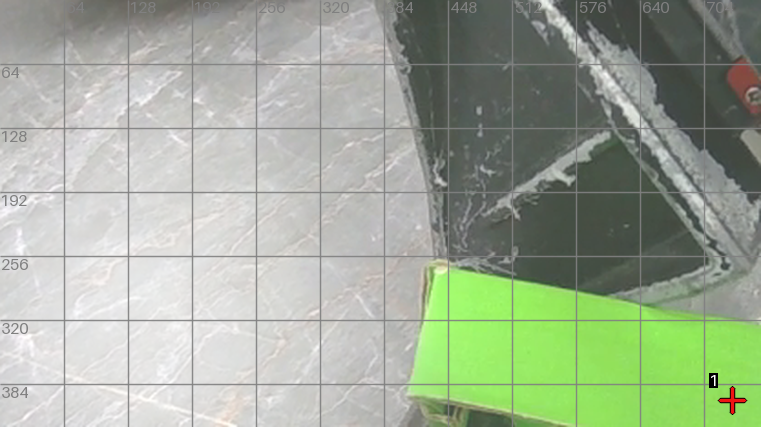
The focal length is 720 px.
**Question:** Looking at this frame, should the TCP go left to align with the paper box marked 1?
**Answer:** No.

